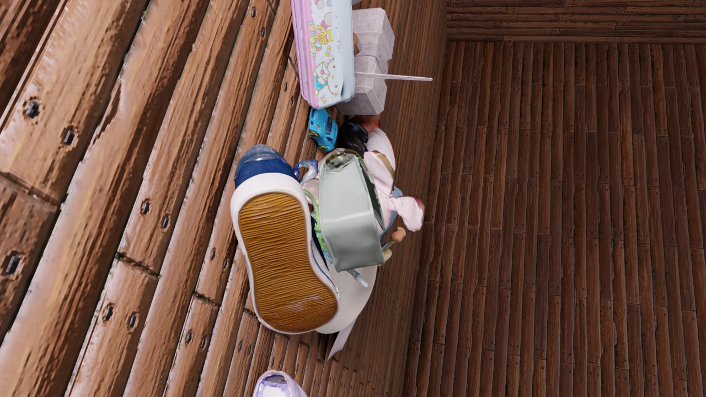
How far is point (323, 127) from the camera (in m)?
0.780
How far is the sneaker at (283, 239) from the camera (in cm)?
61.4
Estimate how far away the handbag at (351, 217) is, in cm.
60.2
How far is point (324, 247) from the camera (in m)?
0.679
